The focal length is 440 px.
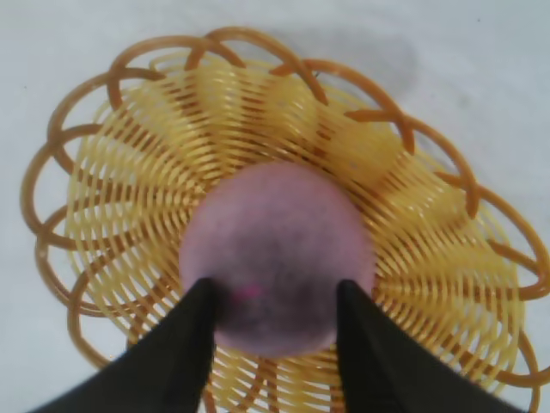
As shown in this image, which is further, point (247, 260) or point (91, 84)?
point (91, 84)

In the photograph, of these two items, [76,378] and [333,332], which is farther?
[76,378]

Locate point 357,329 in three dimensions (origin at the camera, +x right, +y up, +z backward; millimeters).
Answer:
(18, -30, -99)

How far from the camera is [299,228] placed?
0.123 meters

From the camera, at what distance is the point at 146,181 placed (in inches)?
6.13

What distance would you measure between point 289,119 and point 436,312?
82 millimetres

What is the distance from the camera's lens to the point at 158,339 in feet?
0.288

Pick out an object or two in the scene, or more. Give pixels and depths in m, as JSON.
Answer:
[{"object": "basket", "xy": [130, 172], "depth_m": 0.156}, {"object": "peach", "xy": [275, 244], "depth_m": 0.121}]

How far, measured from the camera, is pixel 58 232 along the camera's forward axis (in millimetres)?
180

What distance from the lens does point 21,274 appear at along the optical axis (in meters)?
0.184

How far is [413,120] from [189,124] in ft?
0.254

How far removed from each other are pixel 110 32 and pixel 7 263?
0.103 meters

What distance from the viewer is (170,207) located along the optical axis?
156mm

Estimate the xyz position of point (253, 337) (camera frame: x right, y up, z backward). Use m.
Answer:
(-0.006, -0.038, -0.119)

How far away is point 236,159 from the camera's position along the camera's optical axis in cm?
15.3

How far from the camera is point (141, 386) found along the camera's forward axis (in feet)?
0.235
